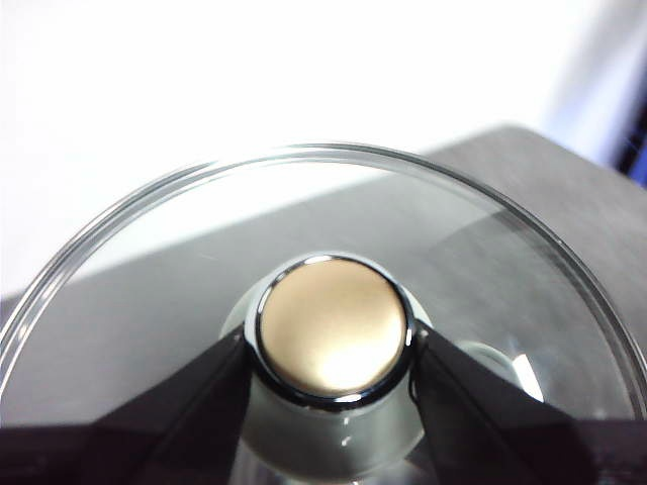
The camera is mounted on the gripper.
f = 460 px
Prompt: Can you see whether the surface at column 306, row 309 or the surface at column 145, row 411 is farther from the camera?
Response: the surface at column 306, row 309

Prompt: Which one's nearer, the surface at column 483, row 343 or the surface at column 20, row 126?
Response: the surface at column 20, row 126

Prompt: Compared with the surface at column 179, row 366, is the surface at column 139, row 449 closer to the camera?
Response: yes

